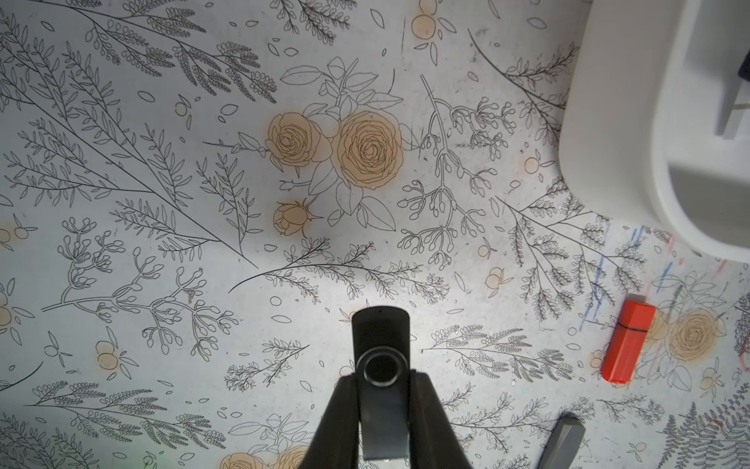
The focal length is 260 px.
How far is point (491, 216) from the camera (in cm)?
15.9
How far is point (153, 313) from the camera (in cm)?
15.0
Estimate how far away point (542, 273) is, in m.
0.169
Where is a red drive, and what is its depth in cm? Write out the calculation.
Position in the image: (636, 315)
Opposite edges: (612, 382), (641, 303)
Size in the image = √((641 − 612)² + (382 − 303)²) = 84 px
Actual size ≈ 5.5 cm
Distance from the camera = focal length × actual size / size in the image = 260 × 5.5 / 84 = 17.0 cm
